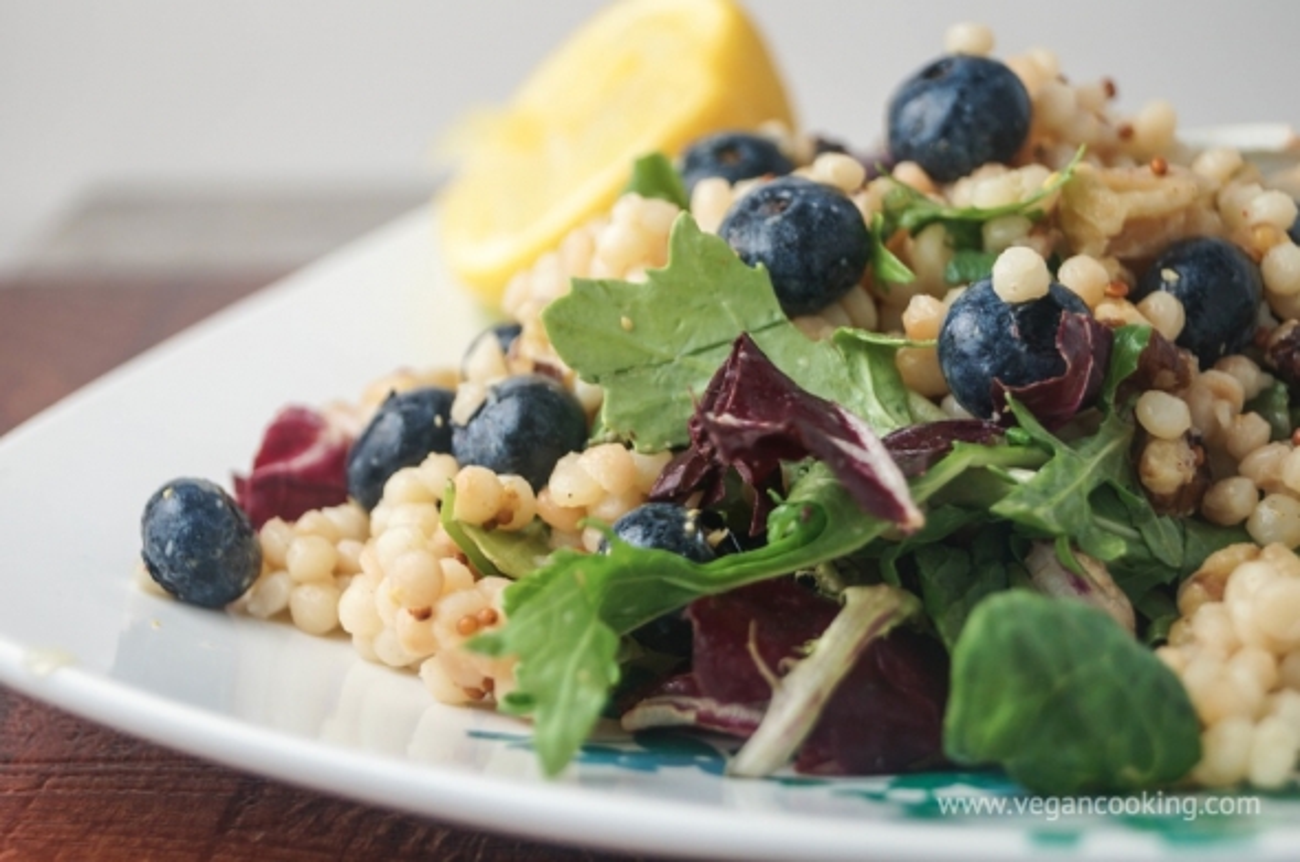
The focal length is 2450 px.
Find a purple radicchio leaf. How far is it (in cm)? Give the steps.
Location: (774, 644)
Opposite edges: (692, 658), (941, 713)
Span in pixels = √((941 − 692)² + (713 − 658)²) = 255 px
Actual span ≈ 2.3 cm
Depth = focal length × actual span / span in pixels = 2450 × 2.3 / 255 = 22.1 cm
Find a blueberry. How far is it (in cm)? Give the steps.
Location: (800, 241)
Opposite edges: (741, 199), (858, 281)
Span in pixels = √((858 − 741)² + (281 − 199)²) = 143 px
Actual span ≈ 1.5 cm
Depth = focal length × actual span / span in pixels = 2450 × 1.5 / 143 = 25.7 cm
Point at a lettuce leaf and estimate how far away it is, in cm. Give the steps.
Location: (659, 585)
Opposite edges: (501, 704), (1034, 448)
Span in pixels = √((1034 − 501)² + (704 − 448)²) = 591 px
Actual span ≈ 5.4 cm
Depth = focal length × actual span / span in pixels = 2450 × 5.4 / 591 = 22.4 cm
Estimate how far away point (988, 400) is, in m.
0.239
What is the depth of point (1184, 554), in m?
0.237
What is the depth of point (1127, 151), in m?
0.284
